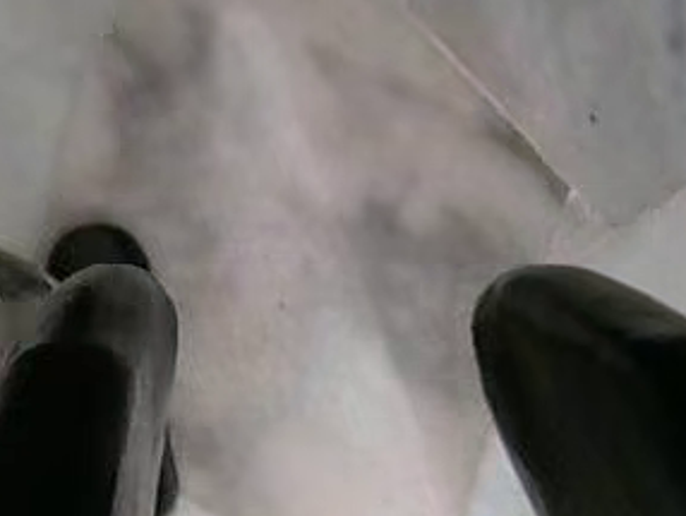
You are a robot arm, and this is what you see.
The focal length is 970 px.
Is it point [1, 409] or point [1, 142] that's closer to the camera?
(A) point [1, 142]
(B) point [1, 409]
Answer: (B)
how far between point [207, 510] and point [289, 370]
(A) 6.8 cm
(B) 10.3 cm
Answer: (B)
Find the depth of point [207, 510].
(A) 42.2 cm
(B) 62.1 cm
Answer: (B)
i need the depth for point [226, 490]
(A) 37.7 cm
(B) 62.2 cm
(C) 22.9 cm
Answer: (B)
